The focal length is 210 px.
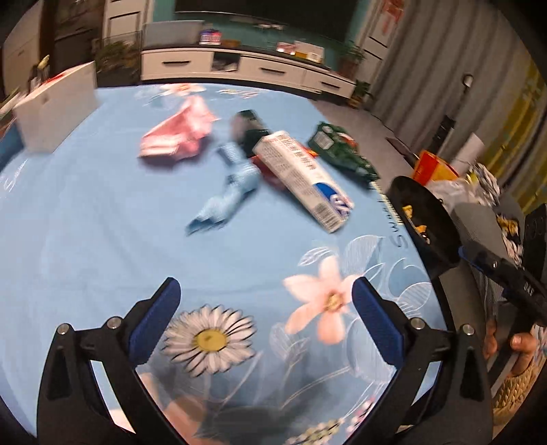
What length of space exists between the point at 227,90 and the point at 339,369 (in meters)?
0.569

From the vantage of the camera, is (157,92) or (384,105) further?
(384,105)

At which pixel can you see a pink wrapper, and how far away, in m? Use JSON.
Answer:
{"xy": [178, 134], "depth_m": 0.233}

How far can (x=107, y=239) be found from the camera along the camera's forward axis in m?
0.168

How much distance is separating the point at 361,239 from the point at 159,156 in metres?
0.289

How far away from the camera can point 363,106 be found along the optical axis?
2205 millimetres

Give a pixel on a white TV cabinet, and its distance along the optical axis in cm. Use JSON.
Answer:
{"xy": [246, 68], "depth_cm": 145.9}

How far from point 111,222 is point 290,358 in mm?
216

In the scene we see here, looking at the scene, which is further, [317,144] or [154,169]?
[317,144]

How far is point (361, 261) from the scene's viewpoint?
0.225 meters

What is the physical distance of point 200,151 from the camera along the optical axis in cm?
27.8

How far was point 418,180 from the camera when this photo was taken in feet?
3.501

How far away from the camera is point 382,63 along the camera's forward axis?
68.00 inches

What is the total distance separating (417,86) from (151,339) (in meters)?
2.700

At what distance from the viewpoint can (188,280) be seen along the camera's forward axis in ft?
0.555

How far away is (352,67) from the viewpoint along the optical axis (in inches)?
67.78

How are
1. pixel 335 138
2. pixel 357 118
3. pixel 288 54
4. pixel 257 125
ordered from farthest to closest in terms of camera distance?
pixel 357 118
pixel 288 54
pixel 335 138
pixel 257 125

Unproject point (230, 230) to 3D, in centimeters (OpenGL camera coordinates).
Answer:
(-3.4, -1.0, -21.1)

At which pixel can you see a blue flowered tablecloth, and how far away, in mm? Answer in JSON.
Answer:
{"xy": [103, 219], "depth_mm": 177}

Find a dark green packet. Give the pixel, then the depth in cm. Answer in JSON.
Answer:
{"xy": [342, 151], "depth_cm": 30.1}

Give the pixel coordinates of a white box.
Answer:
(58,113)

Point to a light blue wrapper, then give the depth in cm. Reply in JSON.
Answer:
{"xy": [226, 192], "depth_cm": 22.1}

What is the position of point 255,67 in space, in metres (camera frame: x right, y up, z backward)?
(-0.079, 1.306, -1.461)
